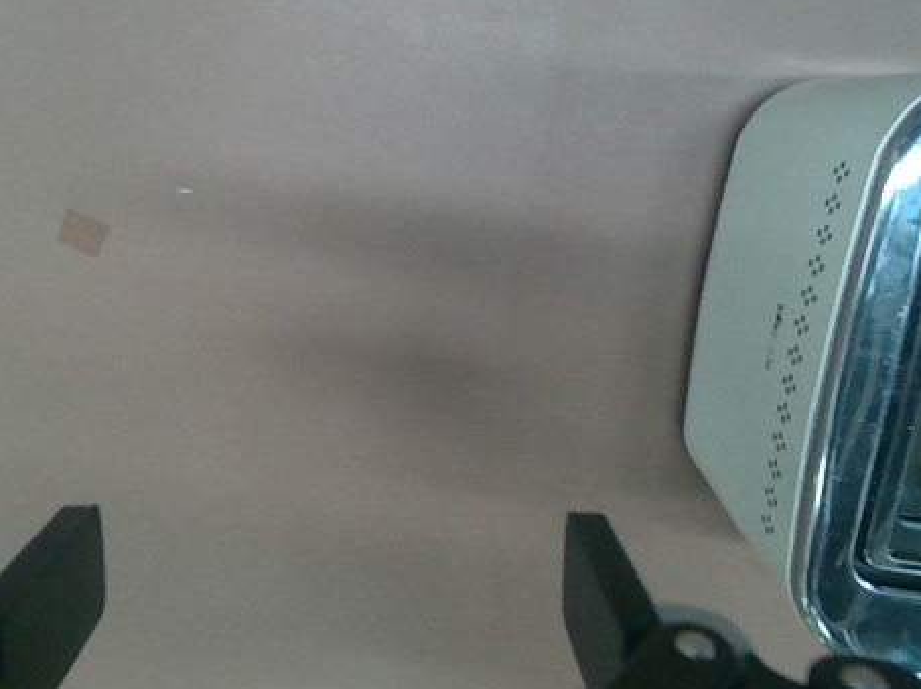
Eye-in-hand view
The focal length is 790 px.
claw tip to the toaster near 863,412 distance ... 23.7 cm
